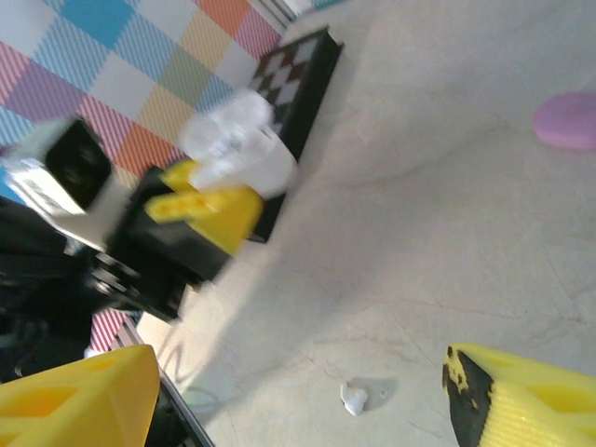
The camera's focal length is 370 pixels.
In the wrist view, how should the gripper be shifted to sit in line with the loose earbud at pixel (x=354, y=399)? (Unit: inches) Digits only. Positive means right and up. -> 2.1, -8.4
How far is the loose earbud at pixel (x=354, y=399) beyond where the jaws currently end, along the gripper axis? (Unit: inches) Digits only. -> 6.2
